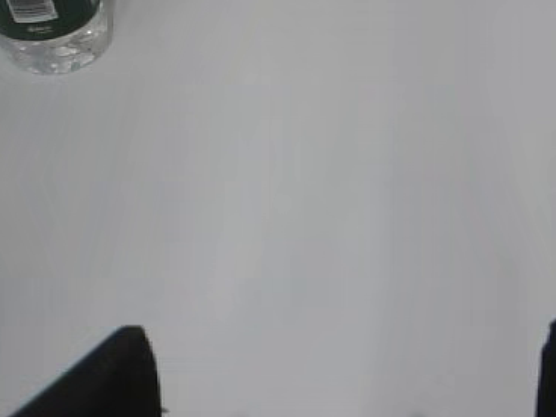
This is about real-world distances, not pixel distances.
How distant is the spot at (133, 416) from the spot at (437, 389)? Around 205 mm
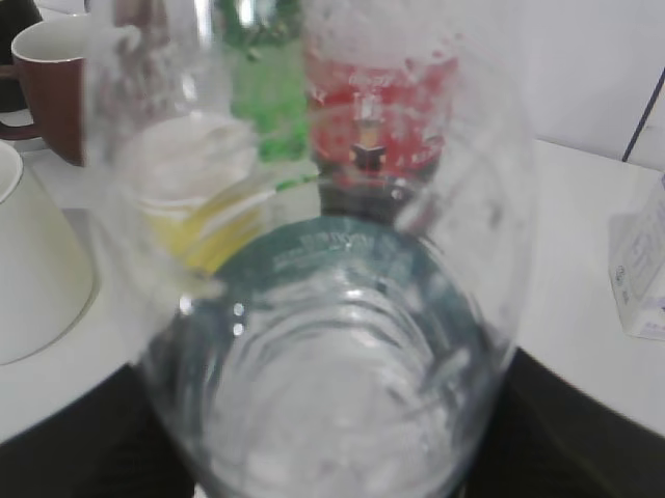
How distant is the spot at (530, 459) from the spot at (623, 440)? Around 13 mm
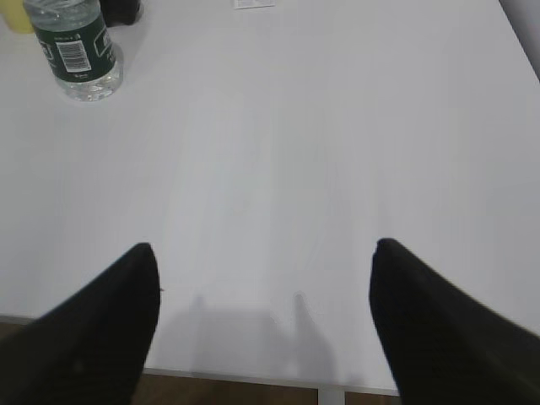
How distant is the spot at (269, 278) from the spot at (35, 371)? Around 240 mm
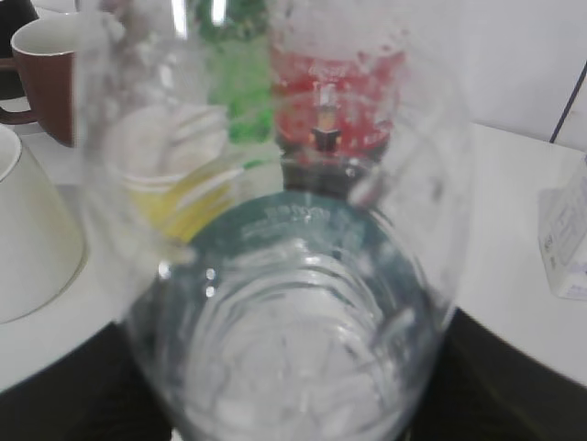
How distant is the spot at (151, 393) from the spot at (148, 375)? Around 5 mm
